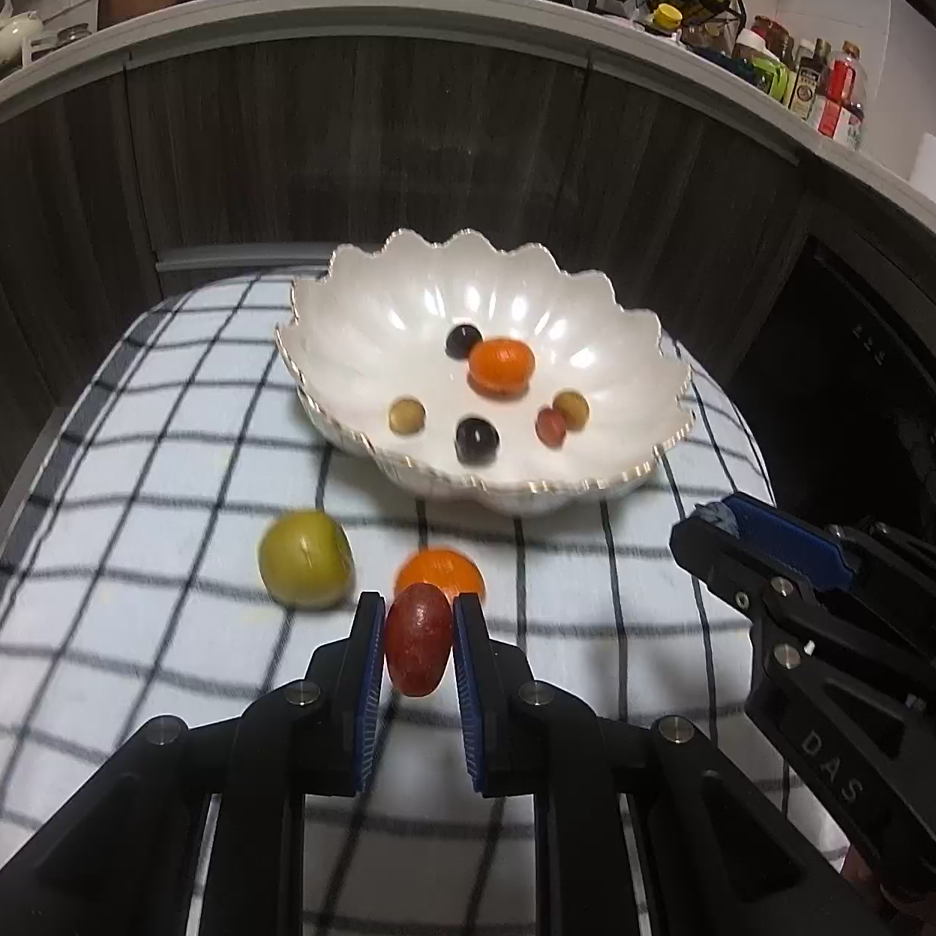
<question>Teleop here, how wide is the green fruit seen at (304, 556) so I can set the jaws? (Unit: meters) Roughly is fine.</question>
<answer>Close to 0.05 m.</answer>
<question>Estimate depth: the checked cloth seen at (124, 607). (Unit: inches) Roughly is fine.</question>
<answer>8 in from the camera.</answer>
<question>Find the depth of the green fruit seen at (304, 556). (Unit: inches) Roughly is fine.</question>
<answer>It's roughly 8 in from the lens.</answer>
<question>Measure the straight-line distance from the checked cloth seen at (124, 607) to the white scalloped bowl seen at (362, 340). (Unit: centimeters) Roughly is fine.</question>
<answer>Looks like 25 cm.</answer>
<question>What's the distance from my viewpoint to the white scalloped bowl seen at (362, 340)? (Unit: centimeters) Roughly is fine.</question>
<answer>Roughly 34 cm from the viewpoint.</answer>
